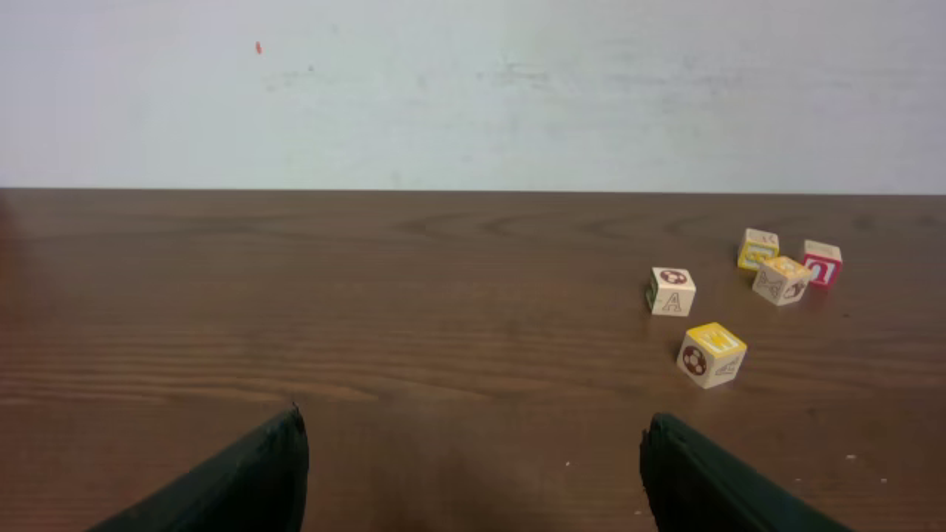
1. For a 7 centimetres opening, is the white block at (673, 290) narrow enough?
Yes.
